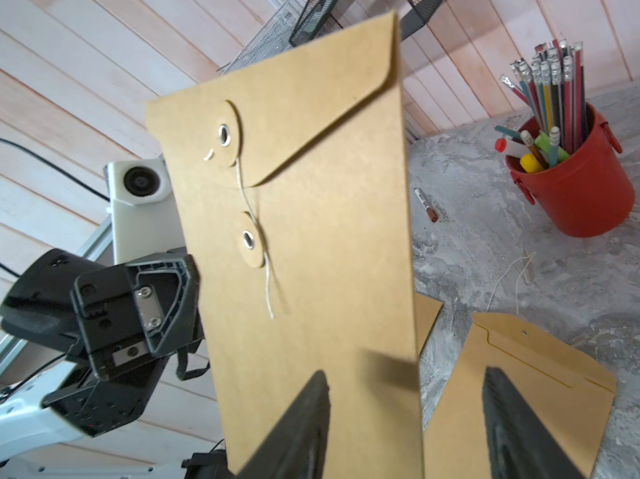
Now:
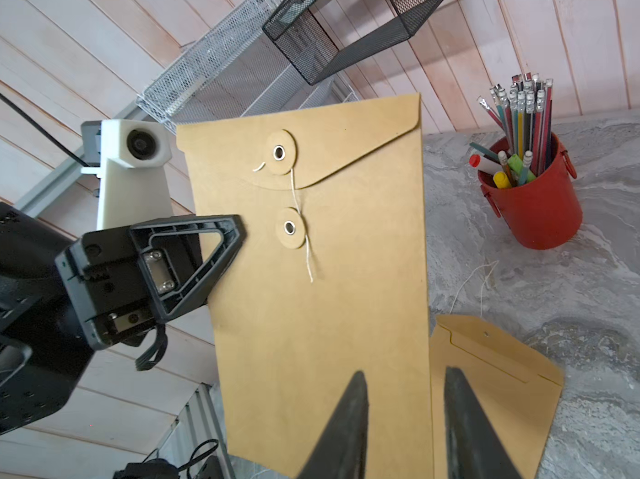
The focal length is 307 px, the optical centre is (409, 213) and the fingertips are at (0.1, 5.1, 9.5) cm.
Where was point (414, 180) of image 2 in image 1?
[391, 169]
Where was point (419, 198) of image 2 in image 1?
[399, 190]
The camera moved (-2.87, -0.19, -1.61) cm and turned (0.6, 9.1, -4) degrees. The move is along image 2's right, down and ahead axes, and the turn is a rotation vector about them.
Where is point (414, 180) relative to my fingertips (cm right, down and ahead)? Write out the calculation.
In image 1: (391, 169)
Lens distortion: small
Corrected for the turn = (391, 169) rotated by (-0.6, -9.1, 4) degrees = (344, 168)
Disparity in x = 344 - 414 = -70 px
Pixels from centre = 344 - 409 = -65 px
Depth = (focal length * move right - pixels from centre * move ahead) / disparity = (307 * (-2.87) - (-65) * (-1.61)) / (-70) = (-881.09 - 104.65) / (-70) = -985.74 / (-70) = 14.1 cm
Right of the camera = (x - centre x) * depth / focal length = (414 - 409) * 14.1 / 307 = 0.2 cm
Down from the camera = (y - centre y) * depth / focal length = (180 - 213) * 14.1 / 307 = -1.5 cm
From the fingertips = (right, down, depth) - fingertips = (0.2, -1.5, 14.1) - (0.1, 5.1, 9.5) = (0.1, -6.6, 4.6) cm
If I closed now, would that point be between the fingertips? no
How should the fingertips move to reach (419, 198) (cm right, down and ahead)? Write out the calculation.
In image 1: (399, 190)
Lens distortion: small
Corrected for the turn = (399, 190) rotated by (-0.6, -9.1, 4) degrees = (351, 190)
Disparity in x = 351 - 419 = -68 px
Pixels from centre = 351 - 409 = -58 px
Depth = (focal length * move right - pixels from centre * move ahead) / disparity = (307 * (-2.87) - (-58) * (-1.61)) / (-68) = (-881.09 - 93.38) / (-68) = -974.47 / (-68) = 14.3 cm
Right of the camera = (x - centre x) * depth / focal length = (419 - 409) * 14.3 / 307 = 0.5 cm
Down from the camera = (y - centre y) * depth / focal length = (198 - 213) * 14.3 / 307 = -0.7 cm
From the fingertips = (right, down, depth) - fingertips = (0.5, -0.7, 14.3) - (0.1, 5.1, 9.5) = (0.4, -5.8, 4.8) cm
If I closed now, would that point be between the fingertips? no
